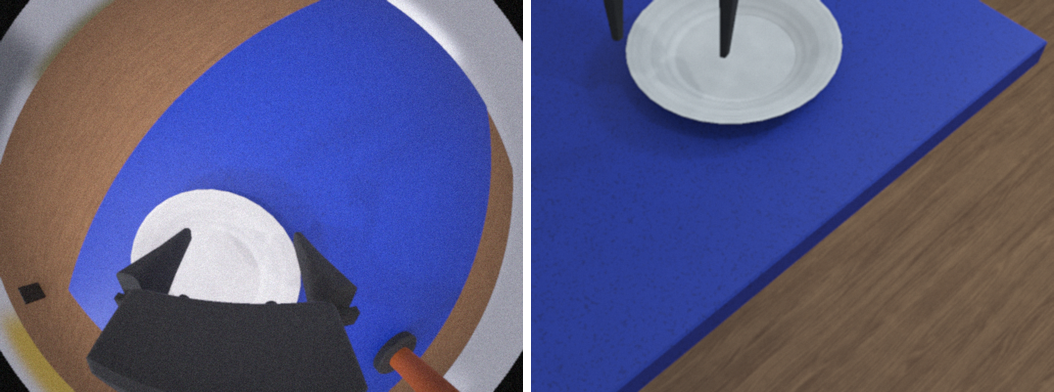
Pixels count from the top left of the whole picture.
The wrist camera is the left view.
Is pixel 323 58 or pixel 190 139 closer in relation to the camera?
pixel 190 139

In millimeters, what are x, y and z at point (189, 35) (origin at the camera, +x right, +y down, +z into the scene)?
(-673, -1495, 1214)

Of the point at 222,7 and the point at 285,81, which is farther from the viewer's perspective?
the point at 222,7

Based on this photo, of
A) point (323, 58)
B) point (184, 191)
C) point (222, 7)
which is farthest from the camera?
point (222, 7)

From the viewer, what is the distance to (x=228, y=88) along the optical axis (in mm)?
220

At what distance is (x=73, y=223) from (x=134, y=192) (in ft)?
5.46

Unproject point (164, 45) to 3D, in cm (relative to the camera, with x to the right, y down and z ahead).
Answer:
(-90.3, -140.5, 119.5)

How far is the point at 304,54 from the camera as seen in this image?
0.23 m

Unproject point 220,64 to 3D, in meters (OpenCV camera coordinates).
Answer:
(-0.060, -0.190, 0.223)

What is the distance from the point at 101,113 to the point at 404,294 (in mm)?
2038

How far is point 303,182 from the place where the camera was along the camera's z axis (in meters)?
0.21

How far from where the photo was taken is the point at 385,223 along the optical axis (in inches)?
8.41

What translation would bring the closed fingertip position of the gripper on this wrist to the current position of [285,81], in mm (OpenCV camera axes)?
(48, -191, 75)

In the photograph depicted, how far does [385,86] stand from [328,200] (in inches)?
9.34

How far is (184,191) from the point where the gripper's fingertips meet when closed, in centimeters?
10.0

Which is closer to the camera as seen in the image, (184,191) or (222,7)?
(184,191)

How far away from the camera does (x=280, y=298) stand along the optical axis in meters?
0.19

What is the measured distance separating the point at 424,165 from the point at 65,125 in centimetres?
252.6

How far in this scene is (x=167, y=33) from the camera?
1212mm

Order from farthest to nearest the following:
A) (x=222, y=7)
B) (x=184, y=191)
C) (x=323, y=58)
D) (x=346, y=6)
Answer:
(x=222, y=7) > (x=346, y=6) > (x=323, y=58) > (x=184, y=191)

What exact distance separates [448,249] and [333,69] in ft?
1.24

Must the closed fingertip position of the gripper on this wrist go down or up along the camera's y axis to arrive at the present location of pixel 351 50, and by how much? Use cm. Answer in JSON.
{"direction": "up", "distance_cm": 29.2}

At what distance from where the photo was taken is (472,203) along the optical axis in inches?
9.06

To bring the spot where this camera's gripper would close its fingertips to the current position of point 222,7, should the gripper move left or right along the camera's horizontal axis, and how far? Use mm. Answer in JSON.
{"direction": "left", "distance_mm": 411}

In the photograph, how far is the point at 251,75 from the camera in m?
0.22

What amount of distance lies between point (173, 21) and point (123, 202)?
89.12 inches

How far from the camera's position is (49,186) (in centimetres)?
101.8
